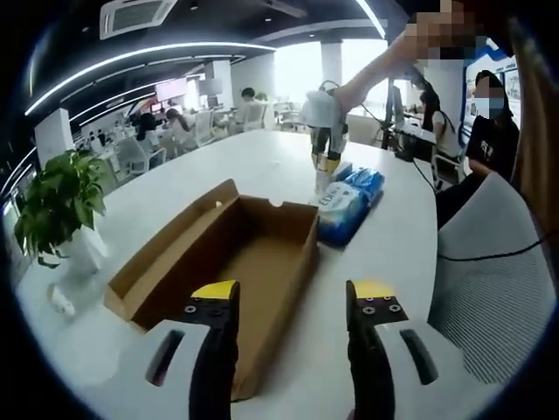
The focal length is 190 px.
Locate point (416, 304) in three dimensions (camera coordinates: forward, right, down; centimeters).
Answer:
(21.1, 20.9, 16.4)

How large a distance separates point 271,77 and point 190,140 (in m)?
3.856

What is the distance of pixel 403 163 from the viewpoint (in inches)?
26.80

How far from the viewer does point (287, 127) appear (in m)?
4.090

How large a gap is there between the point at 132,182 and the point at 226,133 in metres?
2.401

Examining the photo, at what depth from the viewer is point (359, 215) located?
374 millimetres

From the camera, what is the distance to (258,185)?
55.4cm

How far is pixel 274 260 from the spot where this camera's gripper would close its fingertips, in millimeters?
197

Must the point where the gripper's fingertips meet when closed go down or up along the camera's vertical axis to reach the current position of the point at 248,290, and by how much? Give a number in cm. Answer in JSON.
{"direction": "down", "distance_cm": 8.6}

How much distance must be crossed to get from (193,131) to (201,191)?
2.353 metres

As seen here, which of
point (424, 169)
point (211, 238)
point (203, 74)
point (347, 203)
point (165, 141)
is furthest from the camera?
point (203, 74)

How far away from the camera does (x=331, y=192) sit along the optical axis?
0.377m

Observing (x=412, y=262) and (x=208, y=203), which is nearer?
(x=412, y=262)

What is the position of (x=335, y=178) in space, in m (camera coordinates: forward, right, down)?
(0.450, 0.121, -0.062)

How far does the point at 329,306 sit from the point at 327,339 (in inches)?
2.14

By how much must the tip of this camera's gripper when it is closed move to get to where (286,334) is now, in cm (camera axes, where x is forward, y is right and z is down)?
(8.1, 0.2, 12.9)

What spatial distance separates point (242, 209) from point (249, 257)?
0.300 ft

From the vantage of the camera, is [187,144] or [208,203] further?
[187,144]

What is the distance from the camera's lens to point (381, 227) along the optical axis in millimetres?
372

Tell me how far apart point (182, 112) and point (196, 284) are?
2799 mm

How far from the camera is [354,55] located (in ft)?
11.216

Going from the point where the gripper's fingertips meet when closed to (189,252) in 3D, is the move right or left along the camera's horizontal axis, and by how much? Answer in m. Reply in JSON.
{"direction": "left", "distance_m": 0.137}

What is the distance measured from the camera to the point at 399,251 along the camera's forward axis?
30.9cm

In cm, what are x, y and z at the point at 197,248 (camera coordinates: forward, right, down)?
(24.6, -13.3, 6.7)

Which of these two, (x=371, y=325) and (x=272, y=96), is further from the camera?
(x=272, y=96)

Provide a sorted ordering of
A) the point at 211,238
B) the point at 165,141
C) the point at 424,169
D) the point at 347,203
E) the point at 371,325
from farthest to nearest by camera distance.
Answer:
the point at 165,141
the point at 424,169
the point at 347,203
the point at 211,238
the point at 371,325

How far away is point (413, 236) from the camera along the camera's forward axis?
1.103 feet
